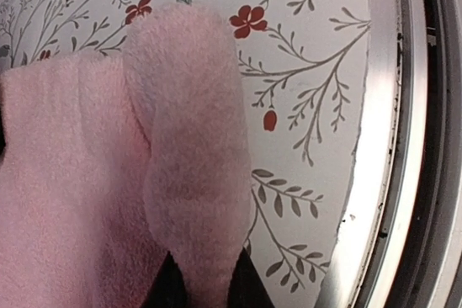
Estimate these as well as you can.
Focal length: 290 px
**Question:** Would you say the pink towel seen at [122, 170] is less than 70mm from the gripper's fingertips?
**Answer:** Yes.

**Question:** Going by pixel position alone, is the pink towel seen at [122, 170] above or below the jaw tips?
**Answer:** Above.

